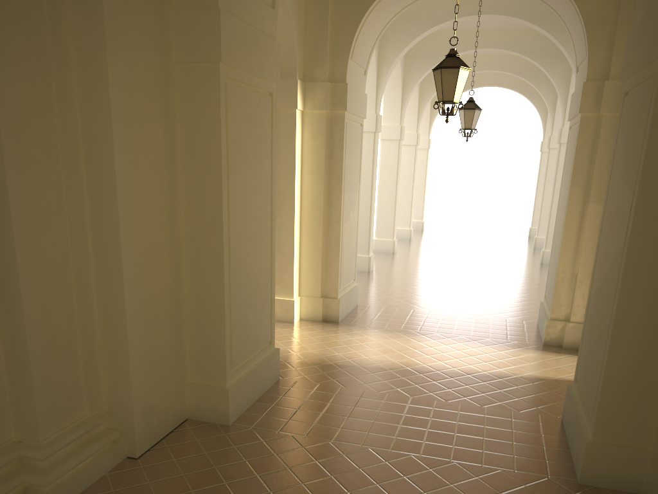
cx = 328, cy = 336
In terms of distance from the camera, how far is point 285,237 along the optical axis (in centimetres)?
968

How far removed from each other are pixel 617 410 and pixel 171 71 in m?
5.02

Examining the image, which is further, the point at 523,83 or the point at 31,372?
the point at 523,83

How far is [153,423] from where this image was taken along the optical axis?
18.1ft

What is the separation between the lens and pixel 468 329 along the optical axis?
10.1 metres

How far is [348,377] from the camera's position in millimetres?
7545

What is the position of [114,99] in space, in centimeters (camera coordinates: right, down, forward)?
(-169, -188, 445)

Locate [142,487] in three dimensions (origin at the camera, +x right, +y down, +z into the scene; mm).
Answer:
(-1611, 1302, 4858)

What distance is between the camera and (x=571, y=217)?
343 inches

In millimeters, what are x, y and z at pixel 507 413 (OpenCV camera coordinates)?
(2098, 902, 6596)

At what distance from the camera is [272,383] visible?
7189 millimetres

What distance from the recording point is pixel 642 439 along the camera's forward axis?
4.94m

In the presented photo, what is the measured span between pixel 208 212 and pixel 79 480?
2707 mm

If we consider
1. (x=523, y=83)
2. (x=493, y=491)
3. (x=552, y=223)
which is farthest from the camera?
(x=523, y=83)

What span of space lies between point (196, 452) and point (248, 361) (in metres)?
1.38

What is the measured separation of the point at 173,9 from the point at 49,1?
1262mm

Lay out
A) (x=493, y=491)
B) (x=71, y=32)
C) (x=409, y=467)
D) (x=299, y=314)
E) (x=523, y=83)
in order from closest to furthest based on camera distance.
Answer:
(x=71, y=32) → (x=493, y=491) → (x=409, y=467) → (x=299, y=314) → (x=523, y=83)

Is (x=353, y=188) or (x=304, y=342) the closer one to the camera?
(x=304, y=342)

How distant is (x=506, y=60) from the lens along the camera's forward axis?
19686 mm

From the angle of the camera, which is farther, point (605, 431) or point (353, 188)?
point (353, 188)

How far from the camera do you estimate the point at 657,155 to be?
434 centimetres

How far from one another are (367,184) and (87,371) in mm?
10980

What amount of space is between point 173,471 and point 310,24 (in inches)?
289
